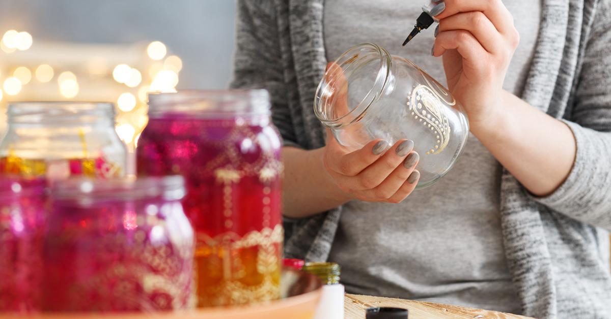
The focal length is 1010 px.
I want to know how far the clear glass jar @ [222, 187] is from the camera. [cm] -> About 67 centimeters.
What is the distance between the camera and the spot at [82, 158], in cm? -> About 71 centimeters.
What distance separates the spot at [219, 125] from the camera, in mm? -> About 674 millimeters.
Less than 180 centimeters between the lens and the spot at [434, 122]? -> Yes.
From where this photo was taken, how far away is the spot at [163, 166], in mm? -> About 677 millimeters.
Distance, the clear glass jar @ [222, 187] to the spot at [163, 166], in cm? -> About 4 centimeters.
